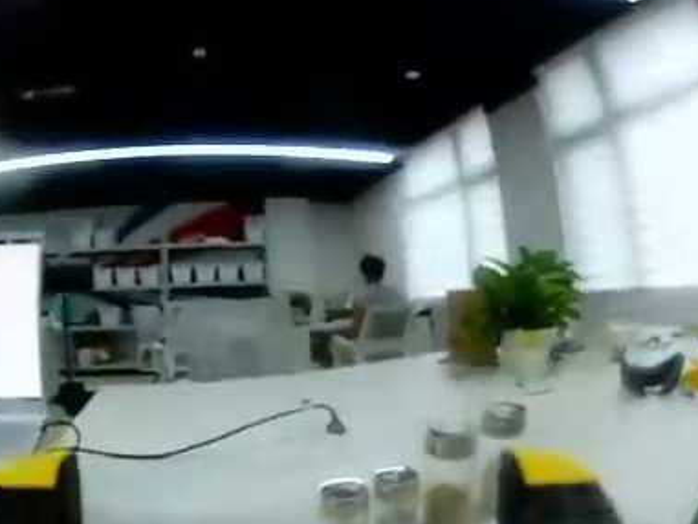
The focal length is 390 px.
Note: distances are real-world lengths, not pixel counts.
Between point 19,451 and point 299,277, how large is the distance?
17.290ft

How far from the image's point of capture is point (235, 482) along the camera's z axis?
457 mm

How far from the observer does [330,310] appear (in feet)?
11.588

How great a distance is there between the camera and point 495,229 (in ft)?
10.763

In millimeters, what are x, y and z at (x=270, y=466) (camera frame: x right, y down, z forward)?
(-114, 314, 520)

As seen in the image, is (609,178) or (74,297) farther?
(74,297)

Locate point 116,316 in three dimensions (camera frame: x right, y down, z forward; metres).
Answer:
(-3.176, 0.715, 4.521)

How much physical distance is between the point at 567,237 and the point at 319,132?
2.644 m

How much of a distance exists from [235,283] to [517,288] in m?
4.571

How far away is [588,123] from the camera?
2.240m

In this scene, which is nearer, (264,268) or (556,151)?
(556,151)

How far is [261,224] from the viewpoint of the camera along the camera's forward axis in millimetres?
5414

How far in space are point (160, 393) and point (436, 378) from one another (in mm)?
822

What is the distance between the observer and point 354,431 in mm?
678

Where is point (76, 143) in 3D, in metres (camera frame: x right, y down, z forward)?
(-2.593, -1.225, 2.907)

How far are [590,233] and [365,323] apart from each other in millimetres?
1793

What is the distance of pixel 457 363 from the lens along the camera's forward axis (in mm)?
1258

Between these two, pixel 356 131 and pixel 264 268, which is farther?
pixel 264 268

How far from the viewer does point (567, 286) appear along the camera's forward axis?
3.198ft

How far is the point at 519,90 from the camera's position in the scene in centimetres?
279.4

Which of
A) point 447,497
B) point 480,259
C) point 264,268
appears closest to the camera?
point 447,497

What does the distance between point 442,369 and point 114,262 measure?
4.870 m

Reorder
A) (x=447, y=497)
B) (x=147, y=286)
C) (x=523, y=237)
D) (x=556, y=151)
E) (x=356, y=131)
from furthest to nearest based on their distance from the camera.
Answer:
(x=147, y=286) → (x=356, y=131) → (x=523, y=237) → (x=556, y=151) → (x=447, y=497)
